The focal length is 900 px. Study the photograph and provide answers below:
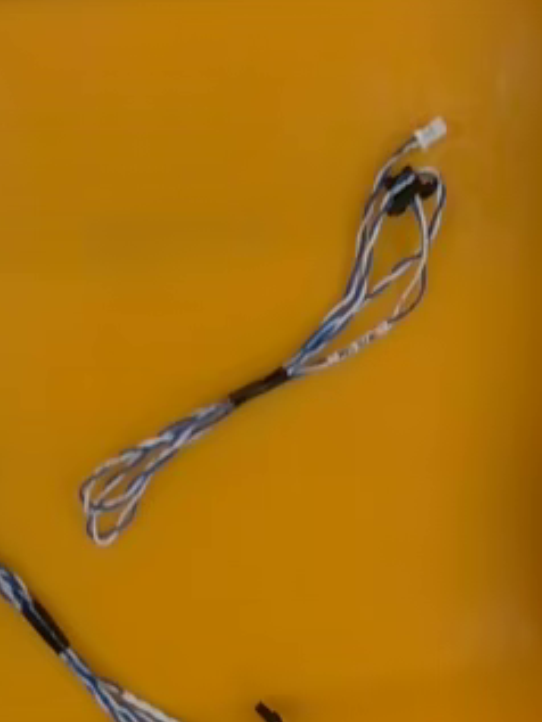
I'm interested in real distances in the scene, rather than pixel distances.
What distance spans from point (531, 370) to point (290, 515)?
87 mm

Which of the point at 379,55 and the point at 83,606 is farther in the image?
the point at 83,606

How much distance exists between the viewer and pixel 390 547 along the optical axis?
28.3cm

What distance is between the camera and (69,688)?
0.928 ft

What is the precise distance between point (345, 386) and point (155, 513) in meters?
0.069

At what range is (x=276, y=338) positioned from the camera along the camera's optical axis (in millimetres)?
267

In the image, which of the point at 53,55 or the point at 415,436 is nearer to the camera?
the point at 53,55

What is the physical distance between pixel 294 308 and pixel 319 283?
10 mm

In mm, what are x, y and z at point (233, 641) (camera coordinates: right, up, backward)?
(-12, -91, -284)

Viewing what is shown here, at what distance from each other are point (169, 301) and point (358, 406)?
0.064 meters

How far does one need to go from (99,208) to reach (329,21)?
0.261 feet

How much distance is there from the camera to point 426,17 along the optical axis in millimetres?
254

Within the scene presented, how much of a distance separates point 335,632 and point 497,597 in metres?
0.055

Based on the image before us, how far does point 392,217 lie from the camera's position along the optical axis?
0.261 metres

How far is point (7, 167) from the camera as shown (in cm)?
25.1

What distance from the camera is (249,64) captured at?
0.252 m

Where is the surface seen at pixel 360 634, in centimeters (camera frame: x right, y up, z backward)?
(3.0, -9.0, -28.8)

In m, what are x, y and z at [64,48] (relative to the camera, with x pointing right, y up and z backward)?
(-0.053, 0.080, -0.247)

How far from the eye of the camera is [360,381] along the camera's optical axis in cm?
27.2

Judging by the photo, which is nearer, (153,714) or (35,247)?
(35,247)

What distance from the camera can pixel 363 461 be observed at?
0.276m
